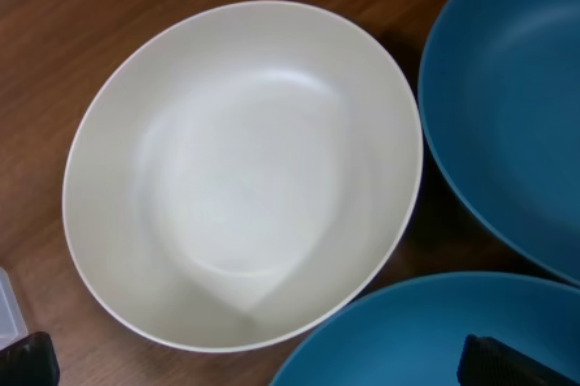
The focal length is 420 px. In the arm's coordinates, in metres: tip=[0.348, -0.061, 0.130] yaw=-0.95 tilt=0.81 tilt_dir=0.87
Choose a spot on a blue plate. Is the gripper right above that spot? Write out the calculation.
Blue plate: at (367, 381)
Where the gripper would land: (326, 354)
Gap right in the picture ≈ 0.016 m
Gap up in the picture ≈ -0.012 m
Picture right, in the arm's axes = (cos(yaw), sin(yaw)) = (cos(-0.95), sin(-0.95)) = (0.582, -0.813)
Picture up, in the arm's axes = (-sin(yaw), cos(yaw)) = (0.813, 0.582)
Move = gap right × picture right + gap up × picture up = 0.016 × (0.582, -0.813) + (-0.012) × (0.813, 0.582) = (0.000, -0.020) m
New position = tip + move = (0.348, -0.061) + (0.000, -0.020) = (0.348, -0.081) m
Length of the move = √(0.000² + (-0.020)²) = 0.02000 m
Lined up (within 0.02 m)? 0.02000 ≥ 0.02, so no
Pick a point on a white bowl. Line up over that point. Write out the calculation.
White bowl: at (245, 160)
Where the gripper would land: (326, 354)
Gap right in the picture ≈ -0.054 m
Gap up in the picture ≈ 0.119 m
Picture right, in the arm's axes = (cos(yaw), sin(yaw)) = (cos(-0.95), sin(-0.95)) = (0.582, -0.813)
Picture up, in the arm's axes = (-sin(yaw), cos(yaw)) = (0.813, 0.582)
Move = gap right × picture right + gap up × picture up = -0.054 × (0.582, -0.813) + 0.119 × (0.813, 0.582) = (0.065, 0.113) m
New position = tip + move = (0.348, -0.061) + (0.065, 0.113) = (0.413, 0.052) m
Length of the move = √(0.065² + 0.113²) = 0.130 m
Lined up before the move (within 0.02 m)? 0.130 ≥ 0.02, so no
